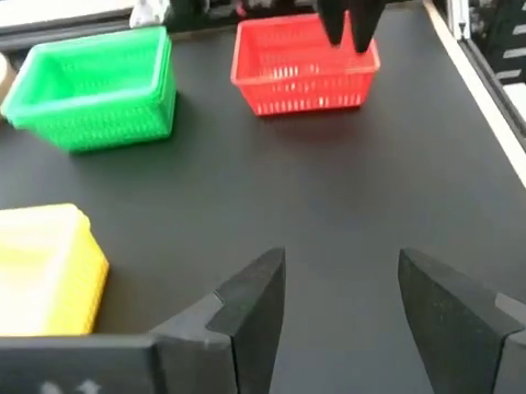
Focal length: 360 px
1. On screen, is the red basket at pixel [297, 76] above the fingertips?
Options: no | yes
yes
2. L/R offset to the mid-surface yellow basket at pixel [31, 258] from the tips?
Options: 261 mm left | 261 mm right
261 mm left
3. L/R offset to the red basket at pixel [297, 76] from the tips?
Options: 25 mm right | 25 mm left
25 mm left
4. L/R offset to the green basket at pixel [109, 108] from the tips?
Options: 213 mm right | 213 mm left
213 mm left
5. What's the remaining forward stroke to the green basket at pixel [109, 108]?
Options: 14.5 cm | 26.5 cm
26.5 cm
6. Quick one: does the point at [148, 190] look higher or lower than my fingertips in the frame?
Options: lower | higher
higher
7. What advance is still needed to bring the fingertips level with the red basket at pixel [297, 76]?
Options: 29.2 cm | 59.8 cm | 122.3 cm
29.2 cm
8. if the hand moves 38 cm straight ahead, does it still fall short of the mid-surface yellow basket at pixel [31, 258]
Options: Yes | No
No
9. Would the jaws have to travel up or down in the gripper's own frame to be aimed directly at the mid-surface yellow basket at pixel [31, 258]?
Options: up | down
down
